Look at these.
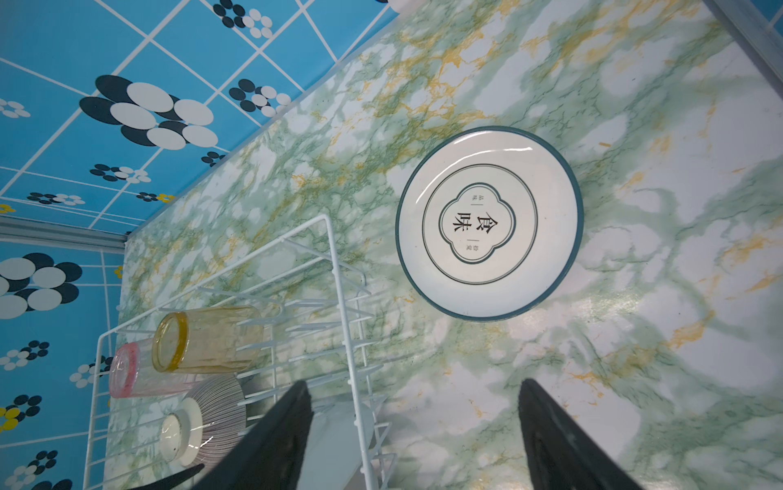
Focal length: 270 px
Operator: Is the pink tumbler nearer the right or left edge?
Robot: left
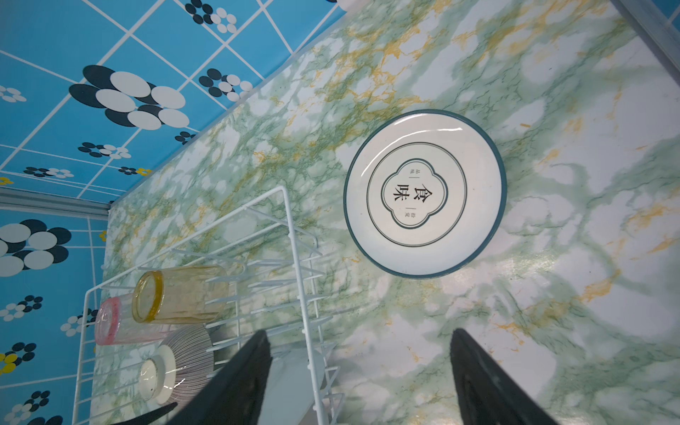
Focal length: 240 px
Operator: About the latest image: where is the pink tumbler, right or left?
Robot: left
